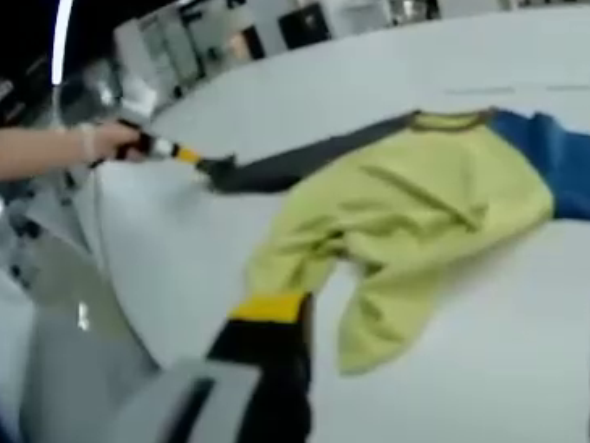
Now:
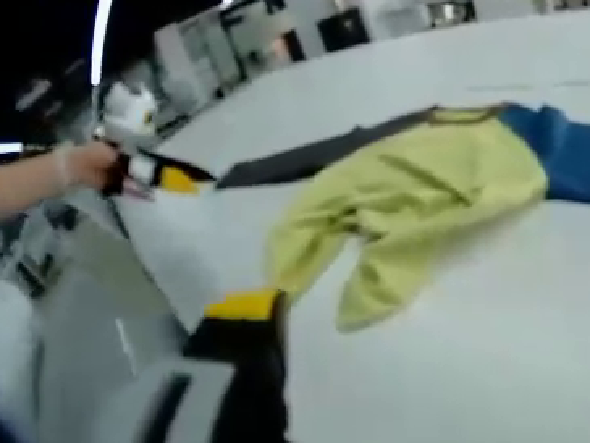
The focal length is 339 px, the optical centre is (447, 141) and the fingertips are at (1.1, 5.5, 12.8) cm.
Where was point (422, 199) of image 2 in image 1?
[418, 221]
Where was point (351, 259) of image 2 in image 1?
[345, 291]
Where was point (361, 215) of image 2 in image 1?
[349, 239]
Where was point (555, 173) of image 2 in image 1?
[560, 190]
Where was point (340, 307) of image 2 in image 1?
[339, 347]
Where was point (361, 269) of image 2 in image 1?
[359, 304]
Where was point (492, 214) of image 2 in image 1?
[500, 238]
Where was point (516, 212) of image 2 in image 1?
[525, 235]
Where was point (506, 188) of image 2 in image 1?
[511, 208]
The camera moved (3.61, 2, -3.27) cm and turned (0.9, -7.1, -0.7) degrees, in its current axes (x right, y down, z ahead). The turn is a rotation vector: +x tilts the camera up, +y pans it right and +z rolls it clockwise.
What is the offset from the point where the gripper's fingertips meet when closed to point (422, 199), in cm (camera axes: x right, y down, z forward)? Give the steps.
In image 1: (418, 221)
Lens distortion: small
Without the rotation = (418, 221) rotated by (-0.9, 7.1, 0.7) degrees = (459, 226)
Parallax in x = 459 - 422 = 37 px
Pixels from centre = 459 - 447 = 12 px
Depth = (focal length * move right - pixels from centre * move ahead) / parallax = (339 * 3.61 - 12 * (-3.27)) / 37 = (1223.79 - (-39.24)) / 37 = 1263.03 / 37 = 34.1 cm
Right of the camera: about -2.6 cm
Down from the camera: about 6.0 cm
Offset = (right, down, depth) - fingertips = (-2.6, 6.0, 34.1) - (1.1, 5.5, 12.8) = (-3.7, 0.5, 21.3) cm
Between the fingers? no
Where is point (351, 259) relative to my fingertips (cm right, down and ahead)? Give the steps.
In image 1: (345, 291)
Lens distortion: too large to triangulate
Estimated depth: about 31.7 cm
Right of the camera: about -9.7 cm
Down from the camera: about 11.9 cm
Offset = (right, down, depth) - fingertips = (-9.7, 11.9, 31.7) - (1.1, 5.5, 12.8) = (-10.8, 6.4, 18.9) cm
Between the fingers? no
